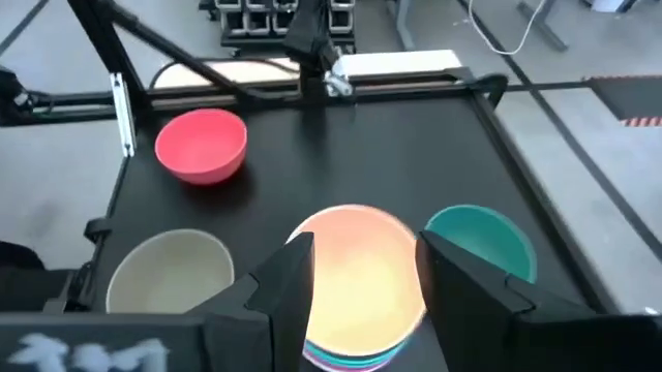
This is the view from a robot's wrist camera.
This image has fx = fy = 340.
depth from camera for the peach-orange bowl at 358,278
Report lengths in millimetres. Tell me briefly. Depth: 339 mm.
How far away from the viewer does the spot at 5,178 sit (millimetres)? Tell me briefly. Maybe 1538 mm.
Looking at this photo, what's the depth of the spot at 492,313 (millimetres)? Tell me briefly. 64 mm or so.
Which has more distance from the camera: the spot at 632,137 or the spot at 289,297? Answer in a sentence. The spot at 632,137 is more distant.
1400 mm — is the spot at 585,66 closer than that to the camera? no
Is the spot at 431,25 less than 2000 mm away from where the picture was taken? no
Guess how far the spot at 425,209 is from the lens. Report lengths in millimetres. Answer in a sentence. Its depth is about 579 mm.
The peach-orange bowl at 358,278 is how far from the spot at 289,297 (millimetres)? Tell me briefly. 281 mm
